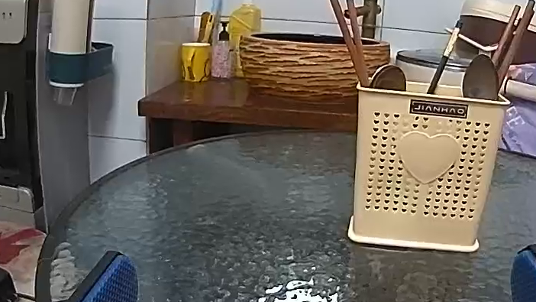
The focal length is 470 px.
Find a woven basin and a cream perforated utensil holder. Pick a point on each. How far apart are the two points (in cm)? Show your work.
Woven basin: at (302, 66), depth ≈ 103.8 cm
Cream perforated utensil holder: at (425, 152), depth ≈ 42.5 cm
Gap across the image ≈ 20.2 cm
Depth gap = 103.8 - 42.5 = 61.3 cm
Straight-line distance = √(gap across the image² + depth gap²) = √(20.2² + 61.3²) = 64.5 cm
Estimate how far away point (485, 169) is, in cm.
42.2
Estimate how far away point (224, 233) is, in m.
0.455
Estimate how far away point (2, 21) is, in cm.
74.9
